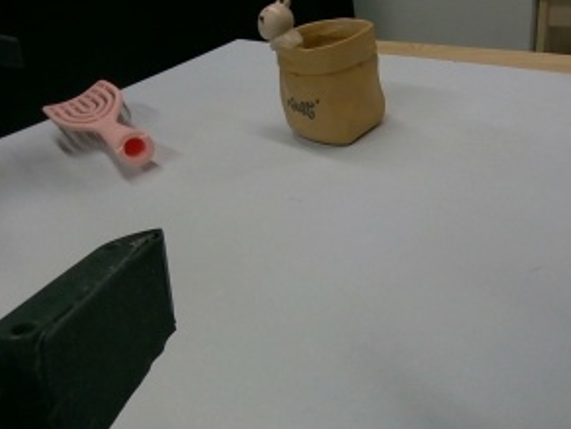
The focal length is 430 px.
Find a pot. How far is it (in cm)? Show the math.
Pixel: (331, 77)
Opposite edges: (280, 80), (375, 51)
Size in the image = √((375 - 280)² + (80 - 51)²) = 99 px
Physical size ≈ 7.5 cm
Distance from the camera = focal length × physical size / size in the image = 430 × 7.5 / 99 = 32.6 cm
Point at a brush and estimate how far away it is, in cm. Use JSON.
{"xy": [100, 120], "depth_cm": 38.8}
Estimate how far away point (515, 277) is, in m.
0.197
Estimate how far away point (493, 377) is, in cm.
16.1
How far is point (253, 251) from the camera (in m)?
0.250
